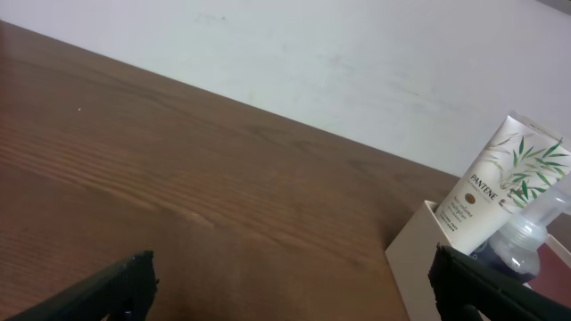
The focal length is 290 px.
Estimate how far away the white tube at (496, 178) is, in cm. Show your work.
True size ~ 6.0 cm
Endpoints: (478, 156), (521, 209)
Size in pixels = sqrt((521 - 478)**2 + (209 - 156)**2) = 68 px
Distance from the camera = focal length * true size / size in pixels = 290 * 6.0 / 68 = 25.6 cm
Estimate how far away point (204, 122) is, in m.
0.489
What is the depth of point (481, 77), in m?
0.553
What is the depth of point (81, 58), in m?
0.531
